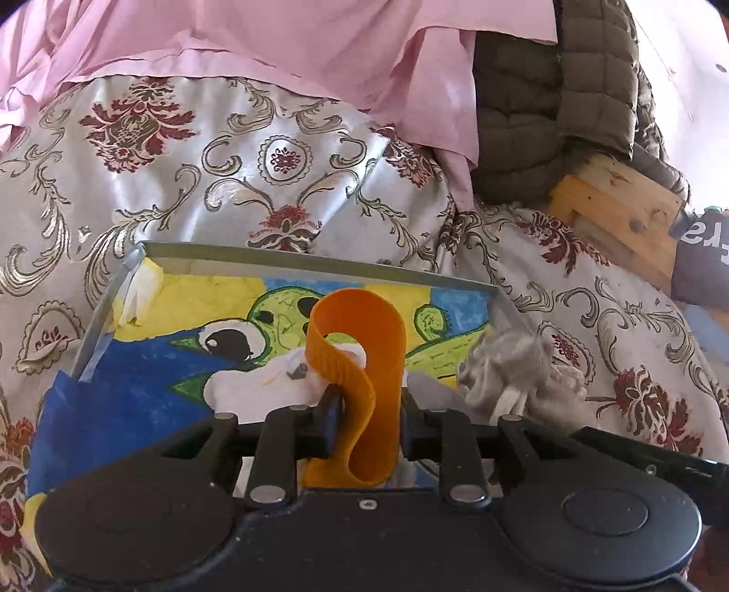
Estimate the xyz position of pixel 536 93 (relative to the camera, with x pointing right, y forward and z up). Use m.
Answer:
(0.308, 0.475, 0.407)

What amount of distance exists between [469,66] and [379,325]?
0.566 m

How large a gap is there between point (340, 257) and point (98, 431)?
0.262m

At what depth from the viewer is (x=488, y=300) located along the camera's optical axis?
350 millimetres

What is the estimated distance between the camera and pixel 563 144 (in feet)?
1.564

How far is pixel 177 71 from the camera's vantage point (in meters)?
0.329

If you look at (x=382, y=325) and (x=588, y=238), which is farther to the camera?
(x=588, y=238)

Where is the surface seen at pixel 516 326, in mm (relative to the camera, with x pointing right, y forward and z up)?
(149, 322, -13)

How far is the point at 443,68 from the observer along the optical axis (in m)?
0.454

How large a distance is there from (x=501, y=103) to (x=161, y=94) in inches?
22.08

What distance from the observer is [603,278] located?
1.140ft

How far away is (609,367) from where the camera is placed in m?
0.285

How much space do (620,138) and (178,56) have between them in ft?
2.248

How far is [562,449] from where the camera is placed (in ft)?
0.236

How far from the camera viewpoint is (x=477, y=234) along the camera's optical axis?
1.616 ft

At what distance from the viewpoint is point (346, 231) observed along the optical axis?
1.141 ft

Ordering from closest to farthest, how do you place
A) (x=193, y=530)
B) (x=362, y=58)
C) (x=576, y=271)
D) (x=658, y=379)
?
1. (x=193, y=530)
2. (x=658, y=379)
3. (x=576, y=271)
4. (x=362, y=58)

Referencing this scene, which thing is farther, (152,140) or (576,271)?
(576,271)

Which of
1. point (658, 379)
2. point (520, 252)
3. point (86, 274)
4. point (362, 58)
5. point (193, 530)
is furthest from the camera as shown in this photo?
point (362, 58)

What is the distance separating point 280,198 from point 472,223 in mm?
318

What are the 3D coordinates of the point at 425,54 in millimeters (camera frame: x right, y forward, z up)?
(96, 450, 440)

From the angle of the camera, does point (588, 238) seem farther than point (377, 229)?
Yes

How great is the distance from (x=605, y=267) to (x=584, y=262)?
0.041m
